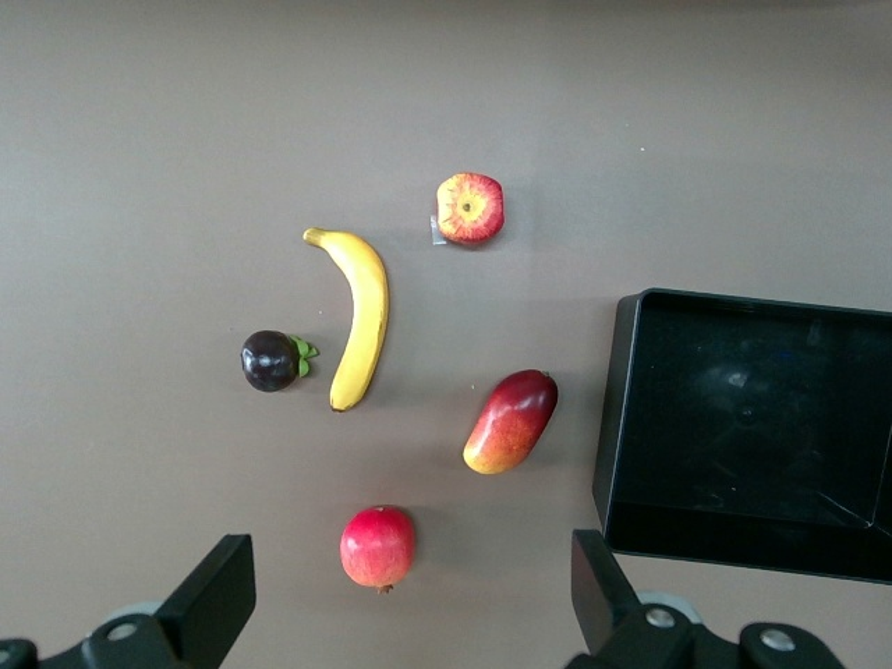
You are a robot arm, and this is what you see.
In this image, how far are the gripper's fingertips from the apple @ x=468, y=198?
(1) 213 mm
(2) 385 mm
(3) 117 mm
2
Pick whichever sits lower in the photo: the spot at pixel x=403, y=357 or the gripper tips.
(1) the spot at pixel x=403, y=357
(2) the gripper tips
2
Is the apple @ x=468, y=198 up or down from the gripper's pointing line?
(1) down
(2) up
2
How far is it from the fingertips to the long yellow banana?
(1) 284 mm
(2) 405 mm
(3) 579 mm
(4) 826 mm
2
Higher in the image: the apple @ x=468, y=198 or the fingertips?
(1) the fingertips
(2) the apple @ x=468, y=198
2
